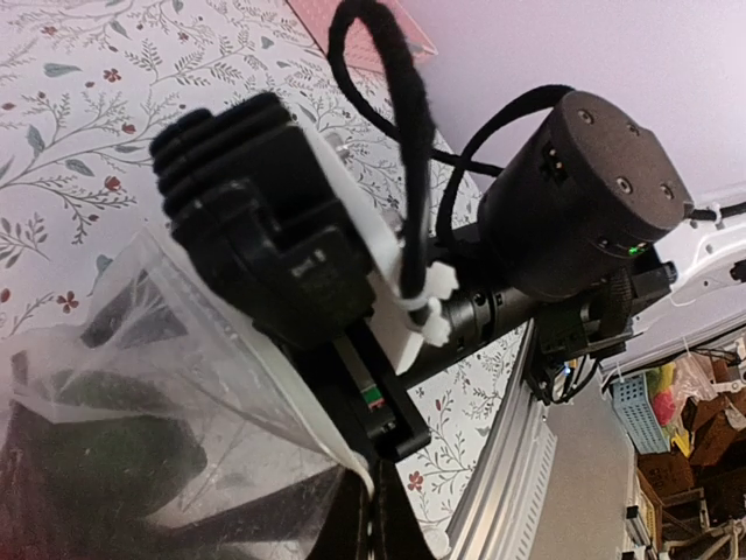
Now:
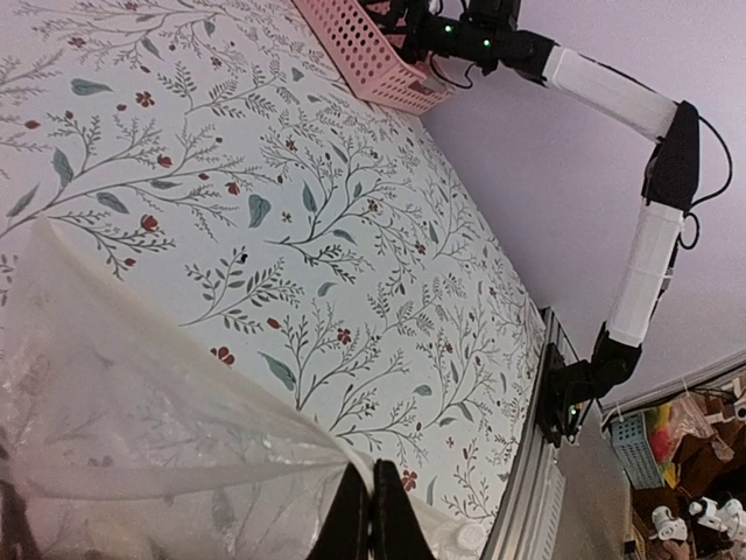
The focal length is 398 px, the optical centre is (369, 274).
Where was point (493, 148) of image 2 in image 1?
[477, 106]
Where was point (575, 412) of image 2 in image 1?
[569, 371]
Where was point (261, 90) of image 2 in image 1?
[228, 59]
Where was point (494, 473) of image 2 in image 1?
[472, 426]
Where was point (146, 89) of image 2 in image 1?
[113, 66]
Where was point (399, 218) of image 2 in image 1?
[370, 174]
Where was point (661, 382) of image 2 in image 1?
[661, 341]
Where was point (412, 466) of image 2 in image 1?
hidden
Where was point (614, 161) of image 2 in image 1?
hidden
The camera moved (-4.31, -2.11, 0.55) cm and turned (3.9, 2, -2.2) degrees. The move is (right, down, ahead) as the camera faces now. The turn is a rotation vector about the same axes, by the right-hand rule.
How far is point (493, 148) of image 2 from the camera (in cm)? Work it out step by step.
Same point in image 1: (477, 106)
Lens distortion: too large to triangulate
Depth ~ 65.9 cm
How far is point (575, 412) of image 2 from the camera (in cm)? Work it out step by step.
Same point in image 1: (569, 371)
Lens distortion: too large to triangulate
Depth ~ 55.9 cm
